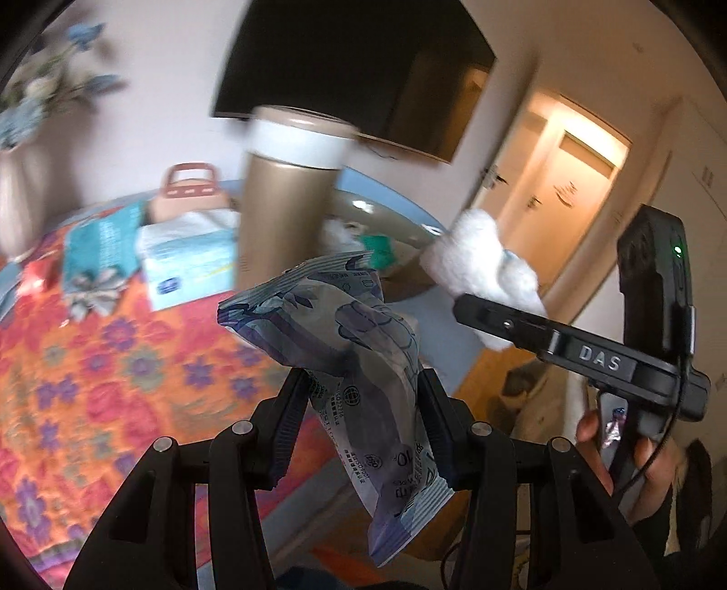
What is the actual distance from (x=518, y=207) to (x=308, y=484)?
359.5 centimetres

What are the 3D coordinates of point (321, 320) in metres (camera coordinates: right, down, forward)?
(-0.014, 0.006, 0.102)

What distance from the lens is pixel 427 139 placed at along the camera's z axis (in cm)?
77.9

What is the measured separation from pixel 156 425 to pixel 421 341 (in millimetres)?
300

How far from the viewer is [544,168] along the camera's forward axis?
2.48 m

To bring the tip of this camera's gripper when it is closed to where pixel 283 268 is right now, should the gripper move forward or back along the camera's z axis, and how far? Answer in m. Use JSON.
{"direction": "forward", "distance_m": 0.065}

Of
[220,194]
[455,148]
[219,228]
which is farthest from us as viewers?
[455,148]

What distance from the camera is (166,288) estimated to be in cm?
21.4

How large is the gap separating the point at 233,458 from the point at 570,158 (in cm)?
367.1

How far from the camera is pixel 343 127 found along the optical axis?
0.465 ft

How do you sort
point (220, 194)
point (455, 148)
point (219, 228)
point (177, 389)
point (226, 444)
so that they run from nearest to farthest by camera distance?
point (226, 444)
point (177, 389)
point (219, 228)
point (220, 194)
point (455, 148)

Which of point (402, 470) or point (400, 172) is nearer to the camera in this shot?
point (402, 470)

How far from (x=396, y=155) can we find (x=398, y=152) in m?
0.02

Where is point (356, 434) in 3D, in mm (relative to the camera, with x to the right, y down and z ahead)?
(-1, 49, 97)

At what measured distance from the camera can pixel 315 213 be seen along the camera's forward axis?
177 millimetres

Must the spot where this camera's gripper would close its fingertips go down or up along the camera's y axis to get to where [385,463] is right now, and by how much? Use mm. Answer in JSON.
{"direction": "down", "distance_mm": 24}

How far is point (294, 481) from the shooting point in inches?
6.51

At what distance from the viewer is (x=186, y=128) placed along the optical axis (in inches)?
14.55

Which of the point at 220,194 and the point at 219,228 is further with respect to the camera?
the point at 220,194

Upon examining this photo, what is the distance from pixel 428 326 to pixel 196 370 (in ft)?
0.95

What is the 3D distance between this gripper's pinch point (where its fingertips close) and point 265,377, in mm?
127

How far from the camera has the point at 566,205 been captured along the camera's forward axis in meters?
2.46

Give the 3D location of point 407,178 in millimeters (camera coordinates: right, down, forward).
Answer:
(193, -512, 1054)

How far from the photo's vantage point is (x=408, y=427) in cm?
9.0

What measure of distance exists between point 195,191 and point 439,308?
38.3 centimetres

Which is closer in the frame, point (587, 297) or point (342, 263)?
point (342, 263)

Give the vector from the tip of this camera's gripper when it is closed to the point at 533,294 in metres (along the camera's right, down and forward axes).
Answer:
(0.101, -0.040, 0.009)
